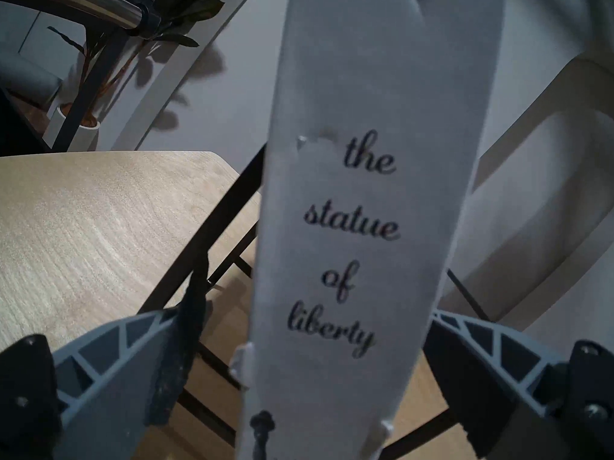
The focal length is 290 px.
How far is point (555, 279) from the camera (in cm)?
133.5
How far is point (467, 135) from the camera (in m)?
0.056
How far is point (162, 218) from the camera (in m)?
0.249
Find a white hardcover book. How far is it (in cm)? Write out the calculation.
Position in the image: (393, 28)
Opposite edges: (261, 202), (454, 233)
Span in pixels = sqrt((454 - 261)^2 + (233 - 202)^2) = 195 px
True span ≈ 4.0 cm
Distance = focal length * true span / span in pixels = 290 * 4.0 / 195 = 5.9 cm
